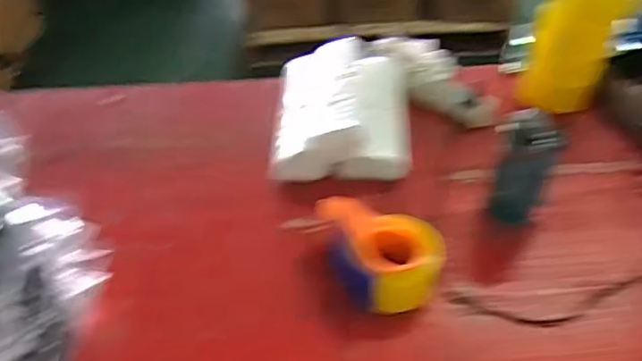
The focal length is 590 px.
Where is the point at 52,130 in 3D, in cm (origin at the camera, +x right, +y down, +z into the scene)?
(-43.3, -8.0, 94.5)

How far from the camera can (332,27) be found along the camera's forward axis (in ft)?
6.973

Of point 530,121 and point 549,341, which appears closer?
point 549,341

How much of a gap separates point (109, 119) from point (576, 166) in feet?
2.506

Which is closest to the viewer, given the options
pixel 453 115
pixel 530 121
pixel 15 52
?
pixel 530 121

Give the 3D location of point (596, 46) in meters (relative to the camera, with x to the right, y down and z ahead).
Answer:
(0.446, -0.218, 0.948)

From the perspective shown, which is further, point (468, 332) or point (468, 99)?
point (468, 99)

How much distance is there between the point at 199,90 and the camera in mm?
1037

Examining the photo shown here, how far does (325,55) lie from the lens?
3.380ft

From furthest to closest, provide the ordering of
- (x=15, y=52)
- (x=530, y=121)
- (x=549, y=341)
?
(x=15, y=52), (x=530, y=121), (x=549, y=341)

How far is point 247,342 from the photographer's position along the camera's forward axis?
27.39 inches

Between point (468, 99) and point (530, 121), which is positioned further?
point (468, 99)

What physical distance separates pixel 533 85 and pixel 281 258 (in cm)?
54.5

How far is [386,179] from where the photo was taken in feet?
2.969

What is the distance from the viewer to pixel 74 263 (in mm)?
654

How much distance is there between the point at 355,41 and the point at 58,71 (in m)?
1.522

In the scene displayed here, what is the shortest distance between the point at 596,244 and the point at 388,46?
51.5 cm

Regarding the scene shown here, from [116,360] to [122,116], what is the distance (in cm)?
47.4

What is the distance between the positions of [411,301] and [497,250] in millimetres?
164

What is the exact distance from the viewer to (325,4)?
2092 millimetres

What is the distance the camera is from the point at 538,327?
700mm

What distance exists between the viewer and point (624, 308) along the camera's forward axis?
731 mm

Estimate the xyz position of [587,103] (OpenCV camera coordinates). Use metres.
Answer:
(0.455, -0.132, 1.000)
